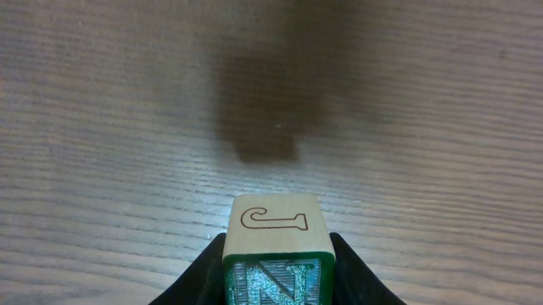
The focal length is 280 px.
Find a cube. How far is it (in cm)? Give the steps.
Location: (277, 253)
Edge pixels: (224, 249), (333, 249)
Size in the image = 333 − 224 = 109 px
Actual size ≈ 2.9 cm
Depth = focal length × actual size ÷ size in the image = 280 × 2.9 ÷ 109 = 7.4 cm
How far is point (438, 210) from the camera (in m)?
0.15
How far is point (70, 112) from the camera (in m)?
0.13
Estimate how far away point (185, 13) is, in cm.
12.7
